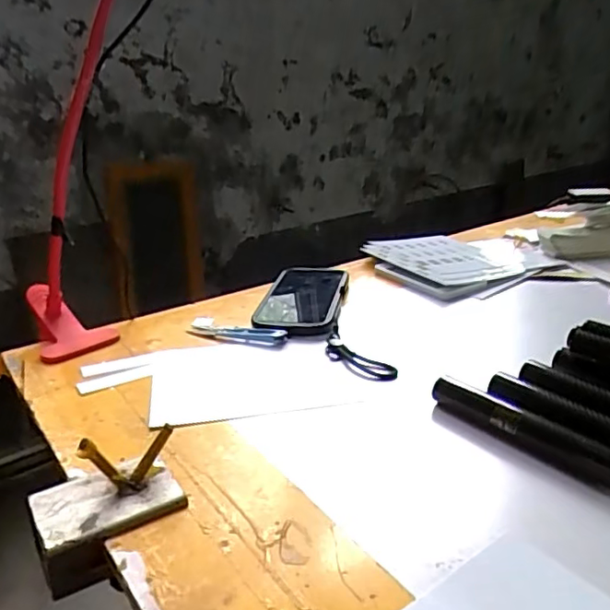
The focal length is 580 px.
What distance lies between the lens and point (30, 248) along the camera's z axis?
1.407m

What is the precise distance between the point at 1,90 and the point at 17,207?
0.848 ft

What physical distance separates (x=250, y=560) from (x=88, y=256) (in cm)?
120.1

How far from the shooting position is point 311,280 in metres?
0.664

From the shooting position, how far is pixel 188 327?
0.587 meters

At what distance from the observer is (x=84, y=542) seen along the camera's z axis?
1.067 ft

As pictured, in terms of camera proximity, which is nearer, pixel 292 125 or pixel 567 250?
pixel 567 250

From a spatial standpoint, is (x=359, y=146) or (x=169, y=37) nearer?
(x=169, y=37)

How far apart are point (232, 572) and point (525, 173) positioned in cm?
240.1

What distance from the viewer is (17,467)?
1.403 m

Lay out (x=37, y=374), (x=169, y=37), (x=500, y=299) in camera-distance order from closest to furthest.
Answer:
(x=37, y=374), (x=500, y=299), (x=169, y=37)

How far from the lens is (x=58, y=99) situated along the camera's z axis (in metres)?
1.352

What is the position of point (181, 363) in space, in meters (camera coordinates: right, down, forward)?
(-0.114, 0.054, 0.536)

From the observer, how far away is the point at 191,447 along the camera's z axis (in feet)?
1.336

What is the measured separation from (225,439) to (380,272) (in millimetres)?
362

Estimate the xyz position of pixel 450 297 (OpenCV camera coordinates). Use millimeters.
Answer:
(160, -9, 642)

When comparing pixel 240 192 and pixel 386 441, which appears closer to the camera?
pixel 386 441

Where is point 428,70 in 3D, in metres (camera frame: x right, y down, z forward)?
(0.408, -0.772, 1.923)

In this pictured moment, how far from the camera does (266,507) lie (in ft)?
1.147

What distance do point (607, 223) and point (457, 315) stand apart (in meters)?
0.293

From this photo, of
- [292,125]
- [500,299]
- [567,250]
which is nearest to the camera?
[500,299]

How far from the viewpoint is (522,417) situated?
40.2 cm

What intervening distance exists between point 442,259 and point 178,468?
1.544 ft
